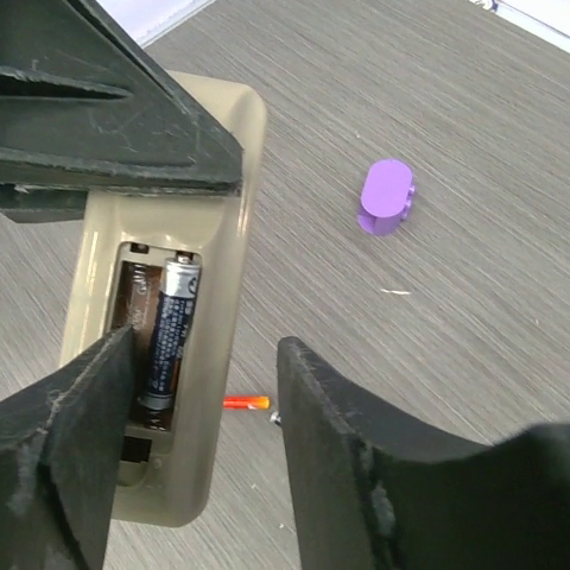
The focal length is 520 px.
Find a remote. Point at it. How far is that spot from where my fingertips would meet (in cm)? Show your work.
Where the fingertips would meet: at (202, 345), depth ≈ 14.9 cm
Remote: at (226, 286), depth ≈ 14.7 cm
Forward = object depth − fingertip depth = 14.7 − 14.9 = -0.2 cm
Right of the fingertips ≈ 0.7 cm
Down from the fingertips ≈ -1.7 cm
Distance = √(forward² + right² + down²) = √((-0.2)² + 0.7² + (-1.7)²) = 1.8 cm
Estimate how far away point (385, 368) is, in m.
0.42
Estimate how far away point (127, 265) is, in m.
0.15
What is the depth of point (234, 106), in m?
0.15
